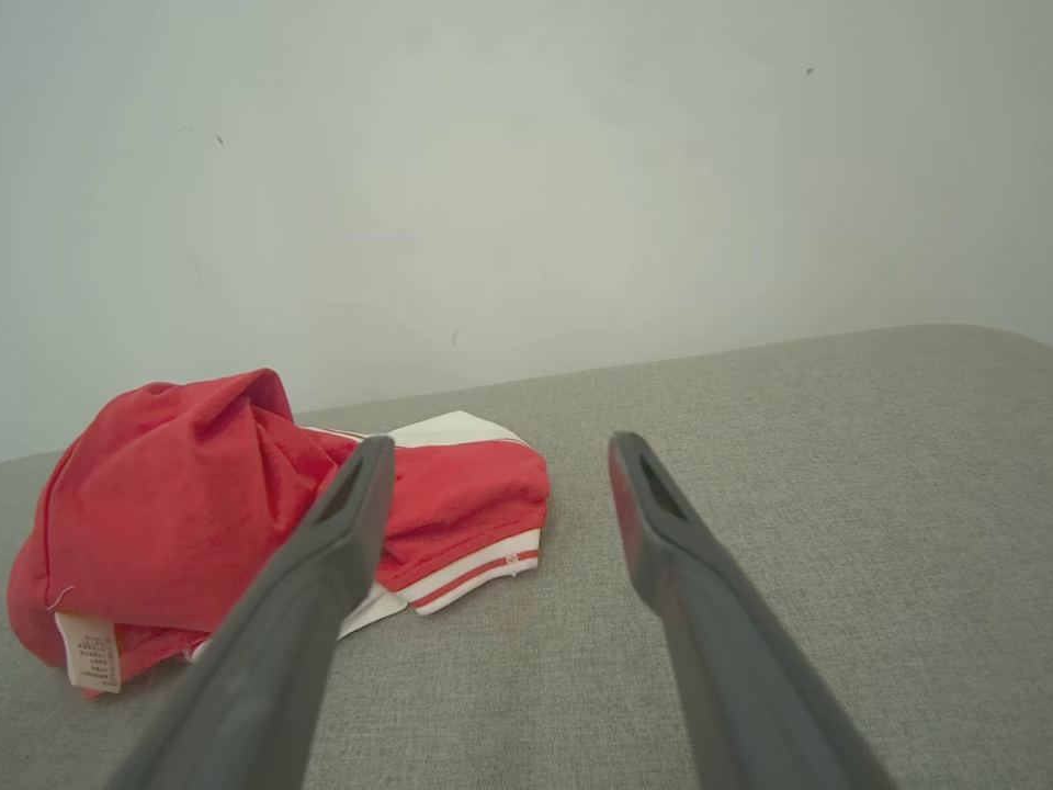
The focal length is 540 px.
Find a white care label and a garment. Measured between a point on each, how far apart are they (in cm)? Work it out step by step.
White care label: pixel (88, 634), depth: about 21.3 cm
Garment: pixel (191, 478), depth: about 21.1 cm
Offset in the image plane: about 7.9 cm
Depth offset = 21.3 - 21.1 = 0.2 cm
Distance = sqrt(offset in the image plane^2 + depth offset^2) = sqrt(7.9^2 + 0.2^2) = 7.9 cm
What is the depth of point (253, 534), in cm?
21.7
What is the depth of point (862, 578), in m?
0.220
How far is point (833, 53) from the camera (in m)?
0.480
